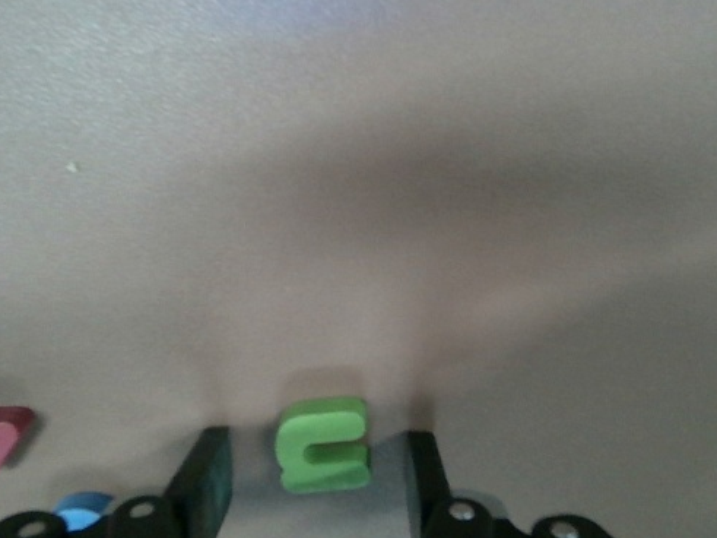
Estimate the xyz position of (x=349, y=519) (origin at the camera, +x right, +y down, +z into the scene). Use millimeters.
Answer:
(-3, 72, 163)

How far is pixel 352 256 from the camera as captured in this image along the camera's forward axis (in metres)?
0.141

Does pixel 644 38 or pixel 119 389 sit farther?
pixel 119 389

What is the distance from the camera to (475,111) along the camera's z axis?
0.433ft

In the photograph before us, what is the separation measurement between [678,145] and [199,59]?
0.377ft

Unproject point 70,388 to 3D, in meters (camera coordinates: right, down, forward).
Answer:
(-0.077, 0.032, 0.151)

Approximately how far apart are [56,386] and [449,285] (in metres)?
0.108

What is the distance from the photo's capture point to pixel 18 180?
0.136 metres

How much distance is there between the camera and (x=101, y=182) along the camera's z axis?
0.447 feet

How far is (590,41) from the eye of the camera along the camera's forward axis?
0.419 ft

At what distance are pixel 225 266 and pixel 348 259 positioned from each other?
3.1 centimetres

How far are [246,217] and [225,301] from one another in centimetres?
2.3

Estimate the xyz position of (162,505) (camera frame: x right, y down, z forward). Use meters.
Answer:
(-0.041, 0.049, 0.118)

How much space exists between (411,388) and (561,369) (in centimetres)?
4.0

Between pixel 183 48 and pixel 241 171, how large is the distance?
0.031m

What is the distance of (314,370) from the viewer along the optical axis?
0.150 meters

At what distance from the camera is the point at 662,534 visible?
16.4cm

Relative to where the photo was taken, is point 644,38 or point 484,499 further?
point 484,499

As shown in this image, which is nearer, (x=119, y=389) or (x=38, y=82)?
(x=38, y=82)

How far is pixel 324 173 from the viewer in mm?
136

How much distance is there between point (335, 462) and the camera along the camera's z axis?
0.149 m
